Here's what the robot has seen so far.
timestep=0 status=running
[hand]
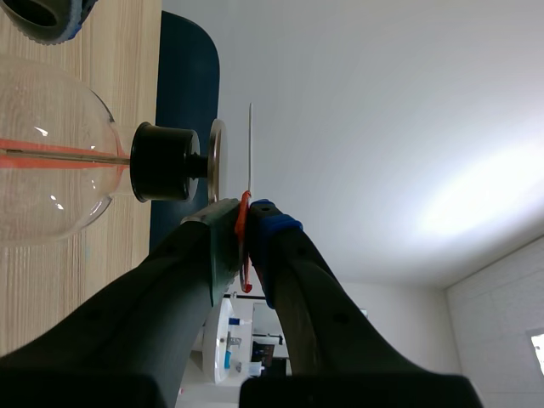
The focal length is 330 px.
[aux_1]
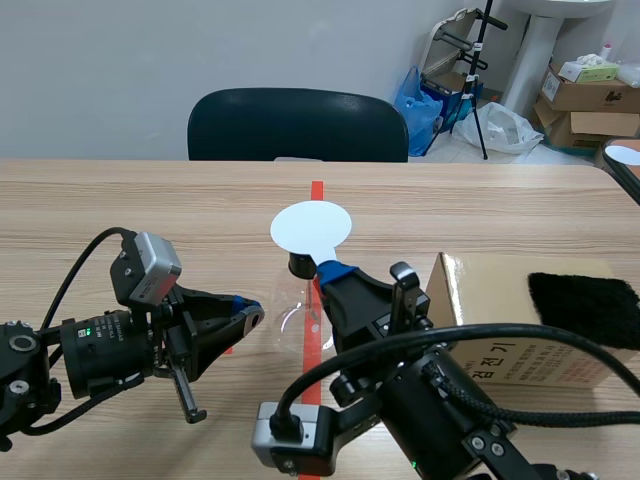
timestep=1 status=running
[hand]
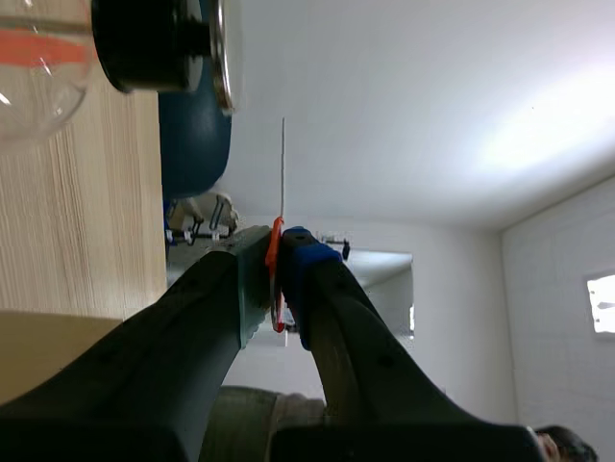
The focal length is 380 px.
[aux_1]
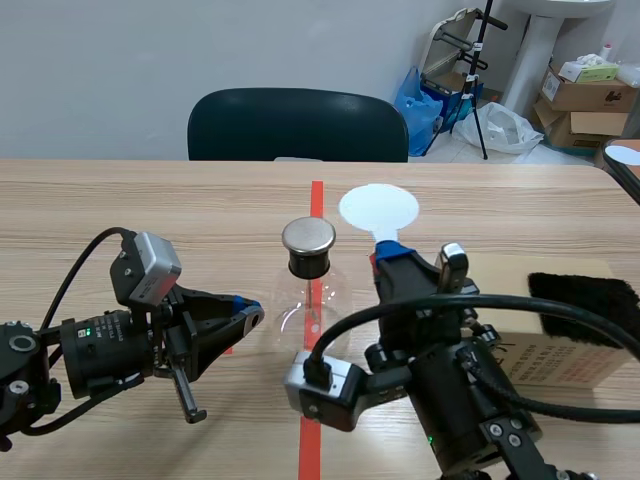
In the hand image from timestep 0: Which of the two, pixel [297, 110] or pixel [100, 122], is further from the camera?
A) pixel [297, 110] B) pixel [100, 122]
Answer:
A
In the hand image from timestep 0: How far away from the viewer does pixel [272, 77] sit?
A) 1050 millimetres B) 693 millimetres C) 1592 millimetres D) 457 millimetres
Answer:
A
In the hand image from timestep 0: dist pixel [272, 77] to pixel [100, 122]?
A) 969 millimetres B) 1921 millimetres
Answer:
A
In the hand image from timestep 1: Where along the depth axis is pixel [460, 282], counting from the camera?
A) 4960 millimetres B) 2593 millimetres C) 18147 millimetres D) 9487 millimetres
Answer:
B
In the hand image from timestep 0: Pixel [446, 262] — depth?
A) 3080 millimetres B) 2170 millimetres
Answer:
B
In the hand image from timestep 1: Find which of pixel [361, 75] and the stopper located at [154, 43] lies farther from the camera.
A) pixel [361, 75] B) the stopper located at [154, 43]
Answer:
A
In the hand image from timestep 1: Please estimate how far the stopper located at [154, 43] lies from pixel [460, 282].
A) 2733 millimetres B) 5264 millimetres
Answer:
A
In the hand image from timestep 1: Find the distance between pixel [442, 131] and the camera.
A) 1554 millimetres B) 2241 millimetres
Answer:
A
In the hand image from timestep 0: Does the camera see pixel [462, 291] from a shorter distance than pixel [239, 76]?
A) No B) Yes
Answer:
A
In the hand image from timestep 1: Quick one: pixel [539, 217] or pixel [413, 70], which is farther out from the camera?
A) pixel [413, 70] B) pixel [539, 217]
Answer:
B
